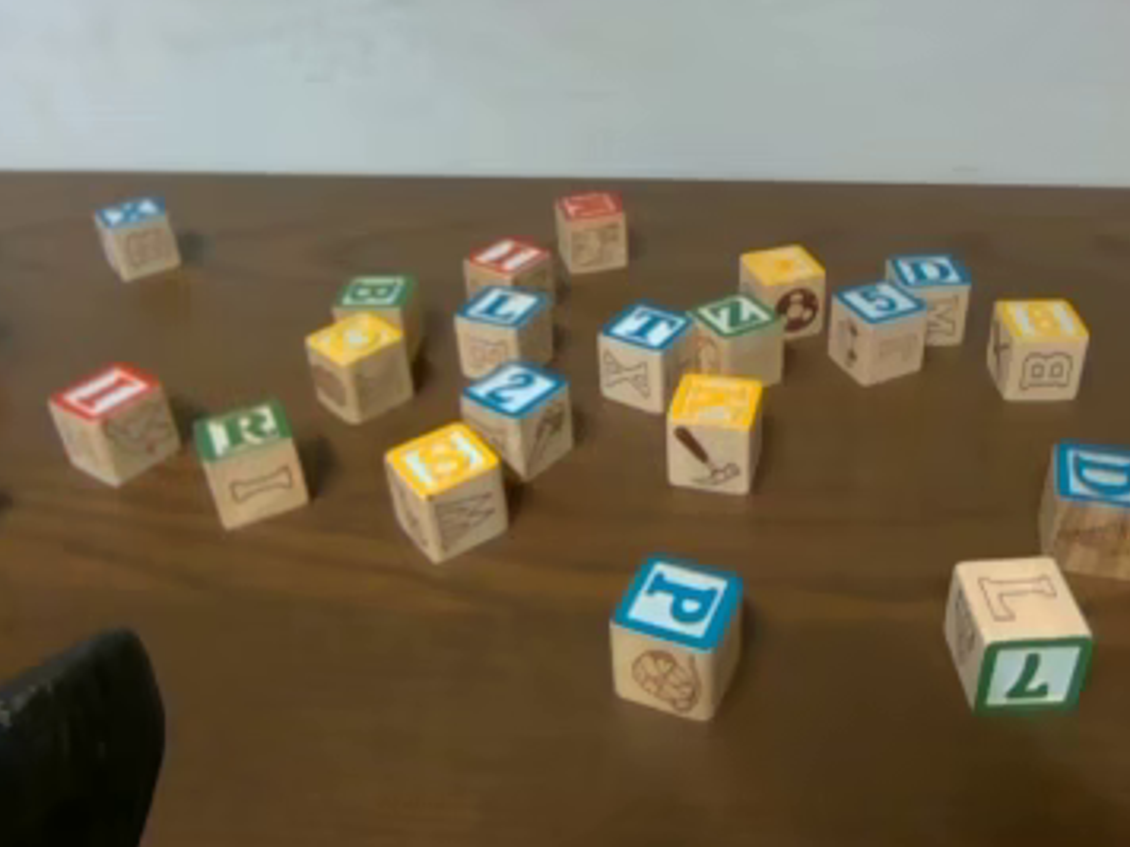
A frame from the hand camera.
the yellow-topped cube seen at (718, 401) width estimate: 0.033m
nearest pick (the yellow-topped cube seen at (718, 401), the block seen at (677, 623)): the block
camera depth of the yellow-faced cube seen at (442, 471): 0.343m
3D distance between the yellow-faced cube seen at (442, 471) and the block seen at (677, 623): 0.103m
